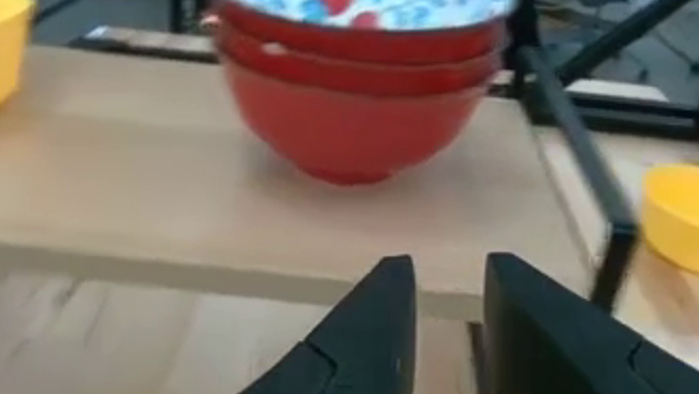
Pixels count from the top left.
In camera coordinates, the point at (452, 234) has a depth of 0.266 m.
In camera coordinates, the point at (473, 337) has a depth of 0.433 m.
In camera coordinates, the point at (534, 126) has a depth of 0.366 m.
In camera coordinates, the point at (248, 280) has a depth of 0.236 m.
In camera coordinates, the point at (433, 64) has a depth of 0.231 m.
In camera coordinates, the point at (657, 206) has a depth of 0.523 m.
